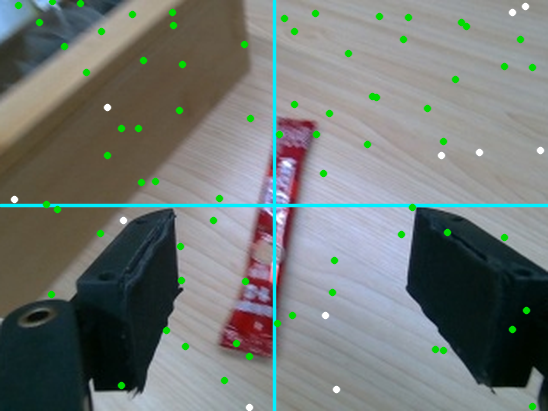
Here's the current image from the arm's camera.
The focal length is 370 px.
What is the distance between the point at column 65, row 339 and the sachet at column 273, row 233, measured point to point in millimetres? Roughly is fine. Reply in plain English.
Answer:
I get 157 mm.
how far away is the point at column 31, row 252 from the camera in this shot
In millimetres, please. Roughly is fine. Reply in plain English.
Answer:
Roughly 184 mm from the viewpoint.
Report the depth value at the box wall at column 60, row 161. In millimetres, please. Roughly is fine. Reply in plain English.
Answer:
Its depth is about 174 mm.
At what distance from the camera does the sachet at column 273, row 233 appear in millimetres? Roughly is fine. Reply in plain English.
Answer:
About 210 mm.
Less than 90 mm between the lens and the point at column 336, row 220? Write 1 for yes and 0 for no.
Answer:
0
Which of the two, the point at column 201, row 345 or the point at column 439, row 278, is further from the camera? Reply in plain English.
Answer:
The point at column 201, row 345 sits farther back.
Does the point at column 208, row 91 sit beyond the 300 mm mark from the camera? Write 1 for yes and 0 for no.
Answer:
0
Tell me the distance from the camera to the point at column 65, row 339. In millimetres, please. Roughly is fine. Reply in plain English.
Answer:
Approximately 57 mm.
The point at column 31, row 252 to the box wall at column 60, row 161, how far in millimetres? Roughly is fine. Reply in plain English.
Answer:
Best guess: 50 mm.
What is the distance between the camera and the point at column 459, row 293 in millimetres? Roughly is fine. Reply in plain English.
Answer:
79 mm.
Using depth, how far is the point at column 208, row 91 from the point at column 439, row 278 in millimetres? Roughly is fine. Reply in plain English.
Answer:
About 209 mm apart.
